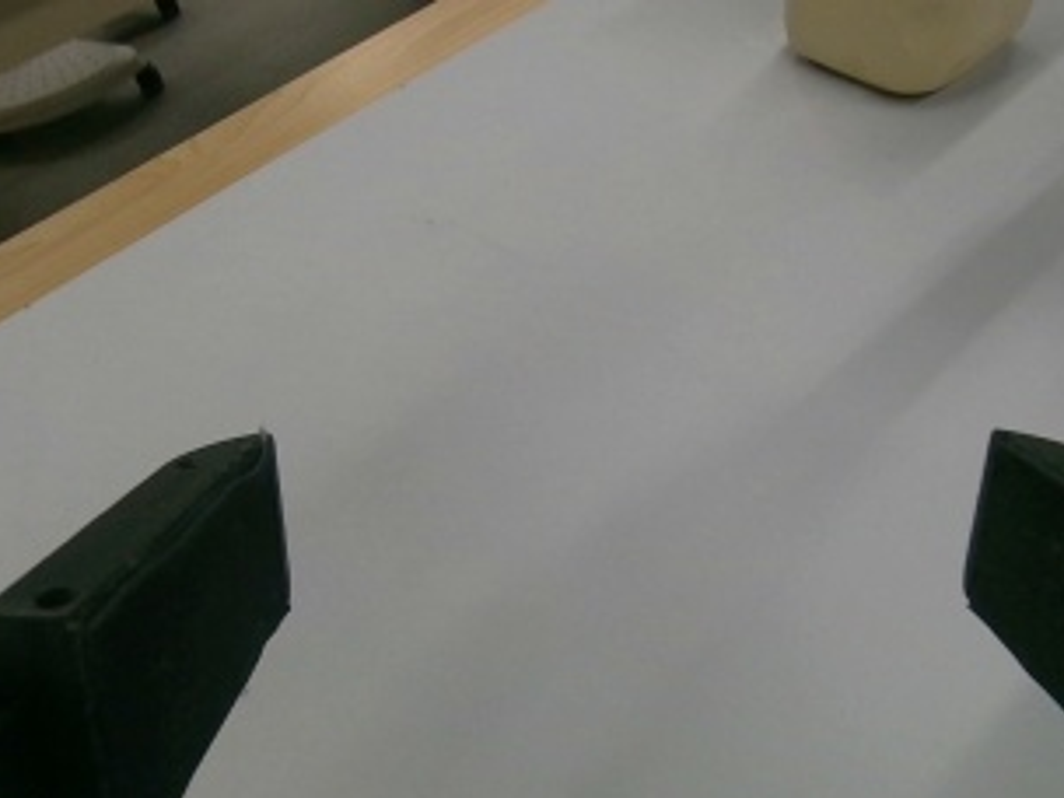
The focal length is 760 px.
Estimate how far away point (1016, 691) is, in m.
0.184
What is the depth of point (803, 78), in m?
0.339
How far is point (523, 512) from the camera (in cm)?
23.5
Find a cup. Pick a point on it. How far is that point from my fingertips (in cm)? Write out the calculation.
Where the fingertips would meet: pixel (608, 470), depth ≈ 11.4 cm
Cup: pixel (904, 36), depth ≈ 29.6 cm
Ahead = object depth - fingertip depth = 29.6 - 11.4 = 18.2 cm
Right of the fingertips ≈ 13.2 cm
Down from the fingertips ≈ -15.8 cm
Distance = √(ahead² + right² + down²) = √(18.2² + 13.2² + (-15.8)²) = 27.5 cm
